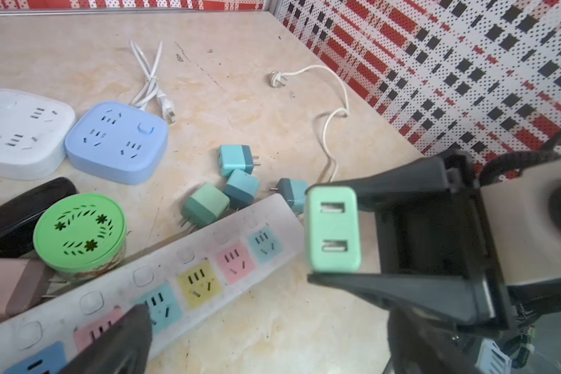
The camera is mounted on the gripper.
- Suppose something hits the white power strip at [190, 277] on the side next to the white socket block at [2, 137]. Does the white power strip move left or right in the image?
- right
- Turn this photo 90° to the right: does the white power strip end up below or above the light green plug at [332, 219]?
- above
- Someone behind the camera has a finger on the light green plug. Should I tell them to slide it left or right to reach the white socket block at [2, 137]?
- left
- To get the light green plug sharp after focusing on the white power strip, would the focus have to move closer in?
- yes
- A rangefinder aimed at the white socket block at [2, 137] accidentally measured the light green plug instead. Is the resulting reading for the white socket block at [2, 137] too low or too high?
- too low
